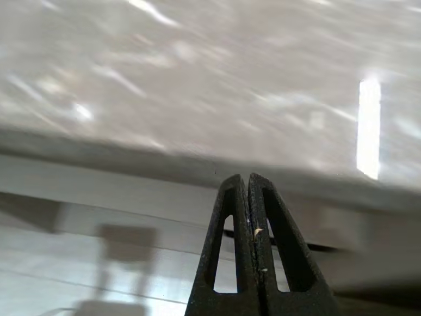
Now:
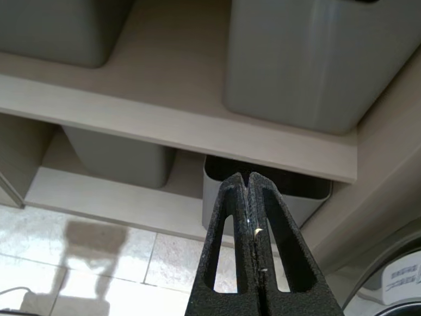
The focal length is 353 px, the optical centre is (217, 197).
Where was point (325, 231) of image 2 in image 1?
[332, 277]
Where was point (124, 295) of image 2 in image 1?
[154, 311]
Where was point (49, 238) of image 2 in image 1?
[84, 261]
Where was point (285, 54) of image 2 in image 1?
hidden
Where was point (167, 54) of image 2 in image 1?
hidden
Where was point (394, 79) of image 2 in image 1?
hidden
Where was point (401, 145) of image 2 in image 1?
[394, 250]
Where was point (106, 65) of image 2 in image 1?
hidden
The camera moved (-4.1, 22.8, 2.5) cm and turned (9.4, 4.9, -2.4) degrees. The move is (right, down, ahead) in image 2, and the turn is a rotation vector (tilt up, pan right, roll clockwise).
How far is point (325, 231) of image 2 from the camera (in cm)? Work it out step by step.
Same point in image 1: (332, 277)
Lens distortion: small
Without the rotation = (332, 277) rotated by (-9.4, -4.9, 2.4) degrees = (300, 342)
Shift in y = 342 − 231 = 111 px
Pixels from centre = 342 − 197 = 145 px
Depth = (focal length × move down − pixels from centre × move ahead) / shift = (353 × 22.8 − 145 × 2.5) / 111 = (8048.4 − 362.5) / 111 = 7685.9 / 111 = 69.2 cm
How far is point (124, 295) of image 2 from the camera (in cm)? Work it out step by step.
Same point in image 1: (154, 311)
Lens distortion: small
Without the rotation = (154, 311) rotated by (-9.4, -4.9, 2.4) degrees = (110, 379)
Shift in y = 379 − 295 = 84 px
Pixels from centre = 379 − 197 = 182 px
Depth = (focal length × move down − pixels from centre × move ahead) / shift = (353 × 22.8 − 182 × 2.5) / 84 = (8048.4 − 455) / 84 = 7593.4 / 84 = 90.4 cm
